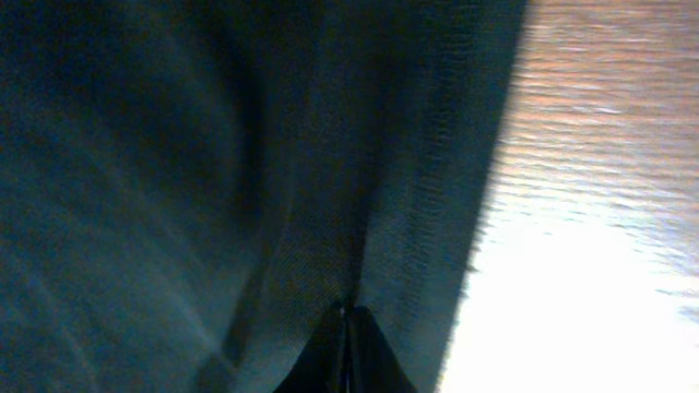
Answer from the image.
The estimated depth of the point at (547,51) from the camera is 3.5 inches.
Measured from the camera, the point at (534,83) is 3.5 inches away.
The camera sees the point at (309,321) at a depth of 4.9 inches.
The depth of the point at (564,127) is 3.6 inches.
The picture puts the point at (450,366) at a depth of 4.7 inches.
